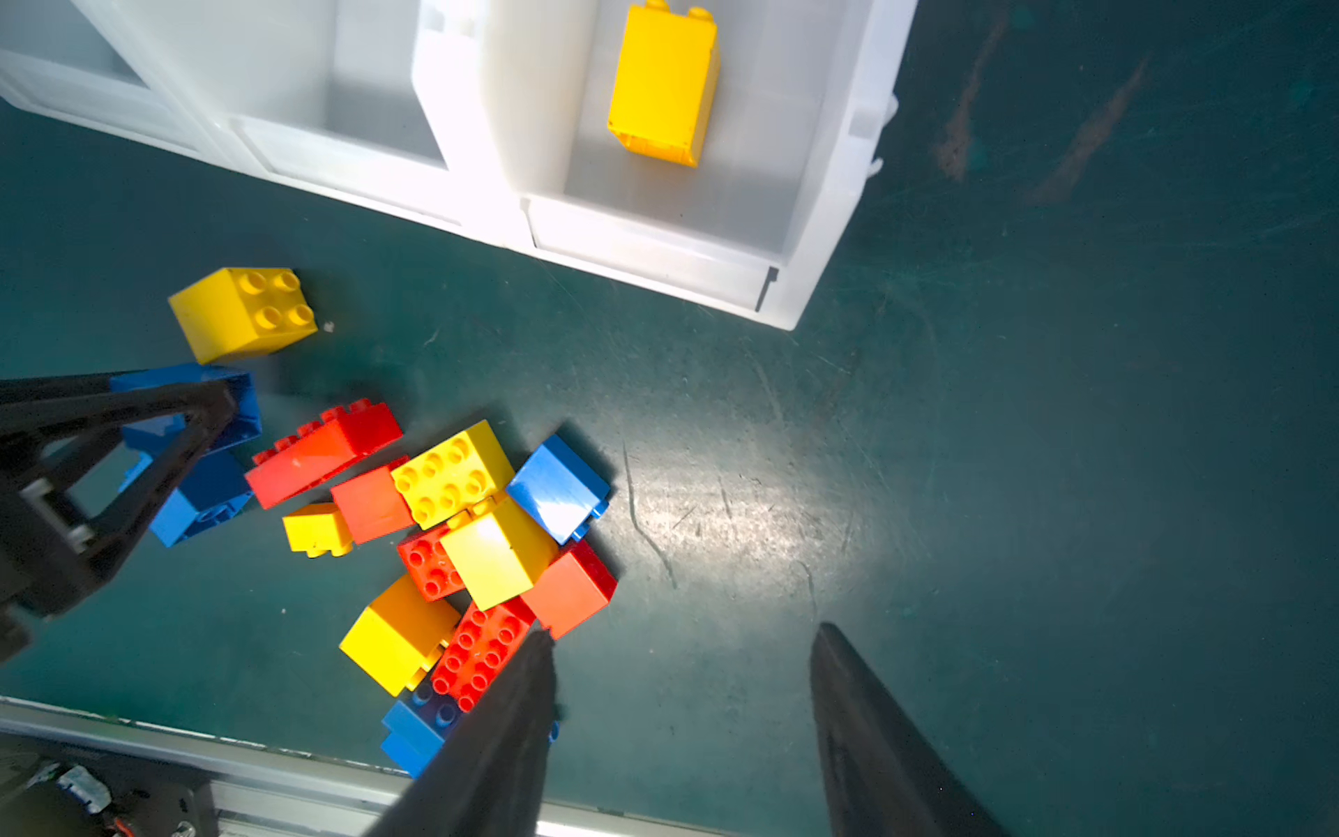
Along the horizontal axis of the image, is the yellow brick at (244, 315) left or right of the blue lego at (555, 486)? Left
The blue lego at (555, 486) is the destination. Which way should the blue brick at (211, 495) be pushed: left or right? Right
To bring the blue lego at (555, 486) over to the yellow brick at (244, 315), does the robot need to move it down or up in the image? Up
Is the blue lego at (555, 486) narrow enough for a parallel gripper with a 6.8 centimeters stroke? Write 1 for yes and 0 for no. 1
